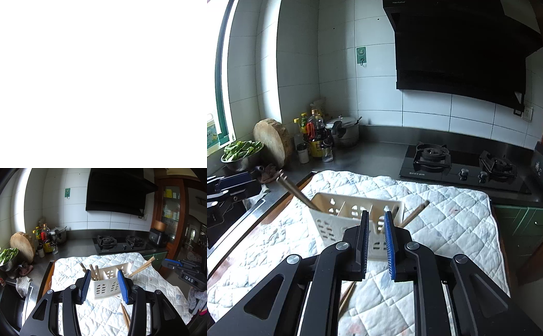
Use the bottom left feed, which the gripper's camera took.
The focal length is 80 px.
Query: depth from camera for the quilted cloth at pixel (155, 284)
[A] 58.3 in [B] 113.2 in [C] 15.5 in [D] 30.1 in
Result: [C]
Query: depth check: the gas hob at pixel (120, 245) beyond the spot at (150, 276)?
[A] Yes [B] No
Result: [A]
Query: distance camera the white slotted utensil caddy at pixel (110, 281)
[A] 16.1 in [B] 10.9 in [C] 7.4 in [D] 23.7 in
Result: [B]
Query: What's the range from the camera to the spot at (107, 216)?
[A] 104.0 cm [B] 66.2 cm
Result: [A]
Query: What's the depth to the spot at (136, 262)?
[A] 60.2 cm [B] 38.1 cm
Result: [A]
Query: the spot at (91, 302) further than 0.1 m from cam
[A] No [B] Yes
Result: [B]
